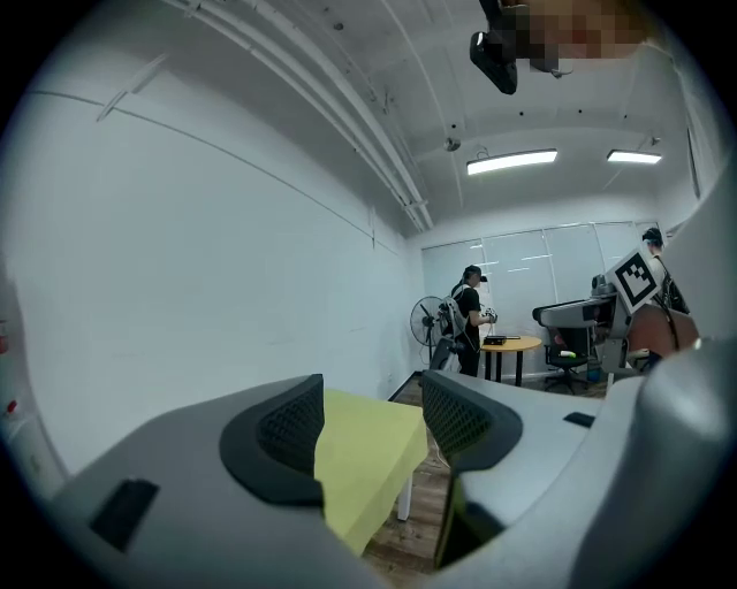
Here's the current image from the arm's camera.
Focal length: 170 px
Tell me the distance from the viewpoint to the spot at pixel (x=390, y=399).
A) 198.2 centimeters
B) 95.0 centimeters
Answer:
A) 198.2 centimeters
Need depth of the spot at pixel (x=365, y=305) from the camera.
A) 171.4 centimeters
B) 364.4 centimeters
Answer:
A) 171.4 centimeters
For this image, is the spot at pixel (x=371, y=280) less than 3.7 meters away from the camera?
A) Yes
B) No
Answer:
A) Yes
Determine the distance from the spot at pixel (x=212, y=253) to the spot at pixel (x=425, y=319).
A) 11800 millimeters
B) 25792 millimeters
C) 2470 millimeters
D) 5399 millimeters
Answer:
C) 2470 millimeters
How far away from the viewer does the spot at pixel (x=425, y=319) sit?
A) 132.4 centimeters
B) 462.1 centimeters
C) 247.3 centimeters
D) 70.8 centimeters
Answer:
C) 247.3 centimeters
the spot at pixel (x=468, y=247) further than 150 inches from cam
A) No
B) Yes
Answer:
A) No
